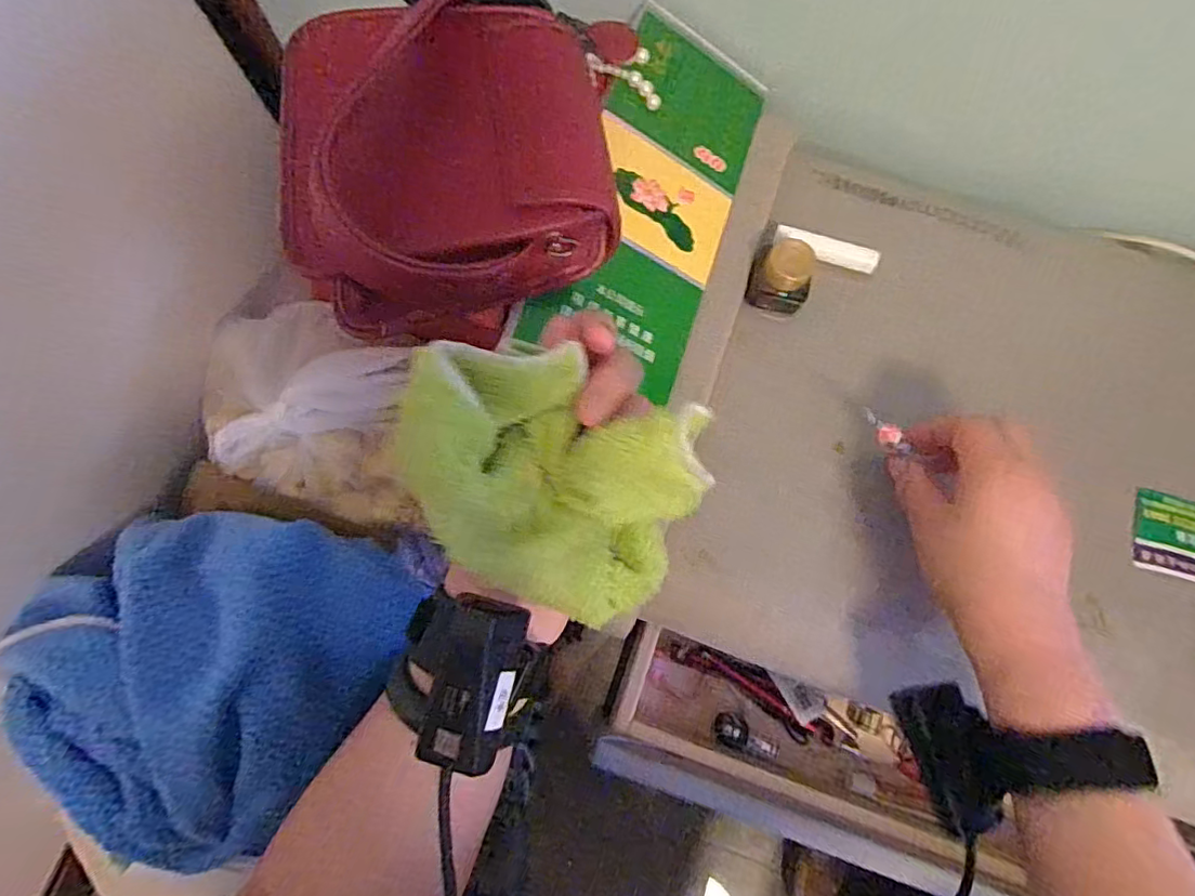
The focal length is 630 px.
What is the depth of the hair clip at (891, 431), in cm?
37.7
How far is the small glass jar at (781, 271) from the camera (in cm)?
42.3
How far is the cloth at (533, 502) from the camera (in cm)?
24.8
